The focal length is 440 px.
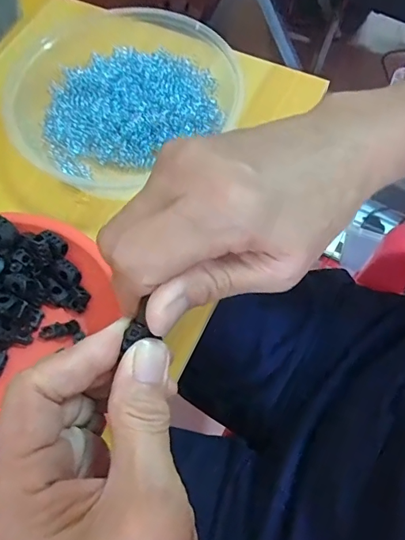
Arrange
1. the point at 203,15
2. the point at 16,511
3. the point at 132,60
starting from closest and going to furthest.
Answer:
the point at 16,511 < the point at 132,60 < the point at 203,15

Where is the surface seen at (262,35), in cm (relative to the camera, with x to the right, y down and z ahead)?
(15.8, -61.2, 116.4)

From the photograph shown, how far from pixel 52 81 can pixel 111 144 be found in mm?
87

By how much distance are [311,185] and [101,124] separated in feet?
0.832

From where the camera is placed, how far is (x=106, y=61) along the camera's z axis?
1.291ft

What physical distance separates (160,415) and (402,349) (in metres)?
0.262

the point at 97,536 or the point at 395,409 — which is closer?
the point at 97,536

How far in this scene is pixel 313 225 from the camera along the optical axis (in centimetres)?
17.4

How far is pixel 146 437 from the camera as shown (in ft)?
0.504

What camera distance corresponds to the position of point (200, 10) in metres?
1.156

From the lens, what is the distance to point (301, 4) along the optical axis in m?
1.113

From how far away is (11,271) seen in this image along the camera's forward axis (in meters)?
0.307

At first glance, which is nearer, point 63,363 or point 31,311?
point 63,363

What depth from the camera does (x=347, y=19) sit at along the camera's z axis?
3.661 ft

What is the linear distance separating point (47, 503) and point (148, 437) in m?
0.037

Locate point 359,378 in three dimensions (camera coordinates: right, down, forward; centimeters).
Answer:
(12.5, 8.7, 34.6)

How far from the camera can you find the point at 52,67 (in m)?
0.403

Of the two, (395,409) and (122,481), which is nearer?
(122,481)

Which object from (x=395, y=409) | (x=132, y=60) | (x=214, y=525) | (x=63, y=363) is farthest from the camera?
(x=132, y=60)

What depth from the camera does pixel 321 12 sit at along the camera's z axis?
112.2 cm

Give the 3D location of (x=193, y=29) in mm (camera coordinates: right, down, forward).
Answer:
(-7, -207, 384)

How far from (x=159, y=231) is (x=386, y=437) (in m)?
0.236

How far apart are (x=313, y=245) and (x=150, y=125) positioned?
23.8cm
